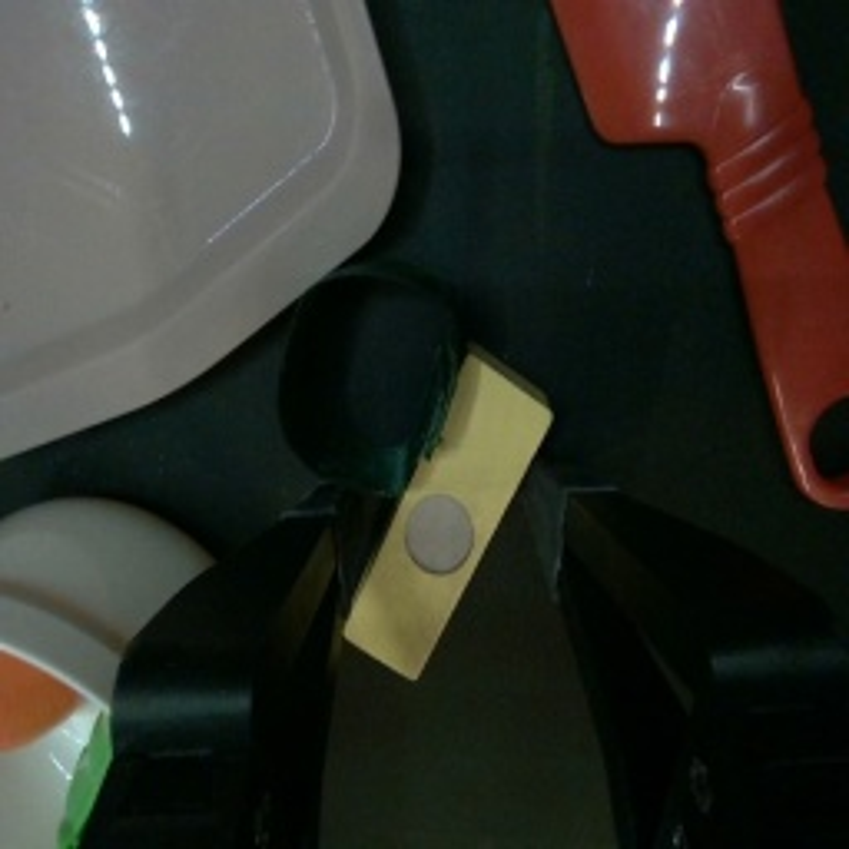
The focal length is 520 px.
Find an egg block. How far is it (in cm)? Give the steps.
Pixel: (456, 505)
Edge pixels: (405, 495), (488, 536)
Size in the image = sqrt((488 - 405)**2 + (536 - 495)**2) = 93 px
Actual size ~ 2.4 cm
Depth = focal length * actual size / size in the image = 520 * 2.4 / 93 = 13.4 cm
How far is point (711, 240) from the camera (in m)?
0.132
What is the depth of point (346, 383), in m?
0.152
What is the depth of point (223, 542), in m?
0.172
